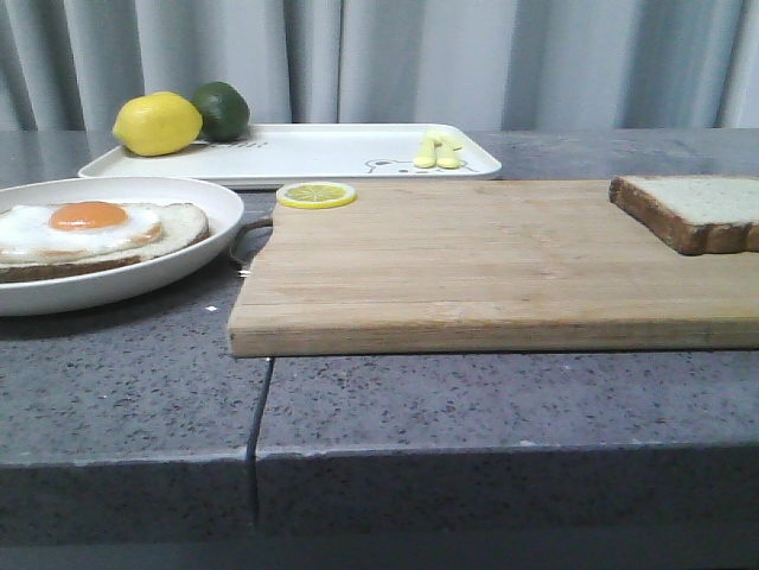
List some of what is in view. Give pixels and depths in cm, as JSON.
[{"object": "fried egg", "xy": [43, 232], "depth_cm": 33.3}, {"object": "white round plate", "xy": [223, 211], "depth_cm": 39.4}, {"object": "white bread slice", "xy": [689, 226], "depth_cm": 32.0}, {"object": "green lime", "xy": [225, 114], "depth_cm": 65.6}, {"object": "yellow lemon", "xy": [153, 124], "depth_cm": 58.9}, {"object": "grey curtain", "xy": [503, 65], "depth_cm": 78.5}]
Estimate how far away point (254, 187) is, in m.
0.50
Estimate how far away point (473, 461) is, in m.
0.21
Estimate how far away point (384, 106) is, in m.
0.82
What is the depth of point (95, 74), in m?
0.77
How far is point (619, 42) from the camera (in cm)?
78.1
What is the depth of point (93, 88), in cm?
77.3
